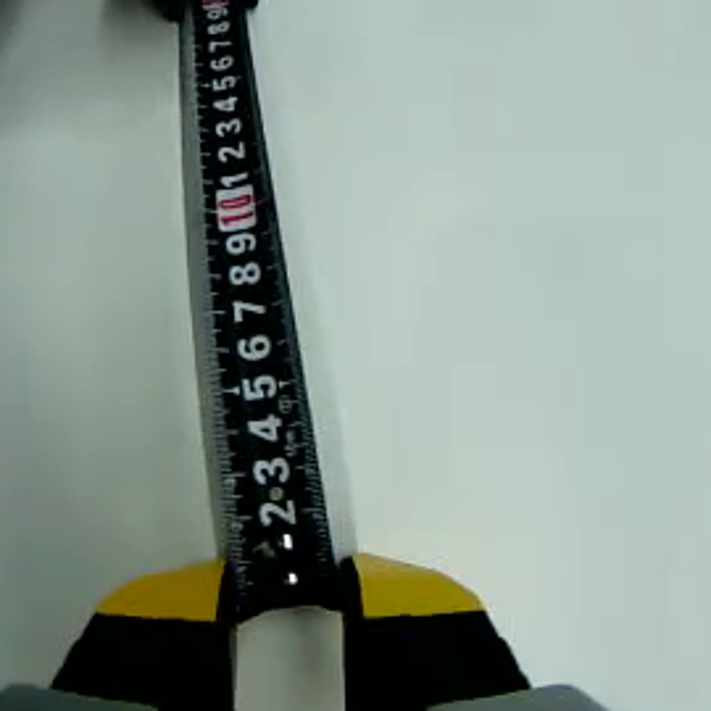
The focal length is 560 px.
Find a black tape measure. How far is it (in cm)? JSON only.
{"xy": [264, 456], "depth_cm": 12.2}
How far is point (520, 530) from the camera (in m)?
0.13
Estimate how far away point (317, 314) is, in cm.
15.4
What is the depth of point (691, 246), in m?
0.16
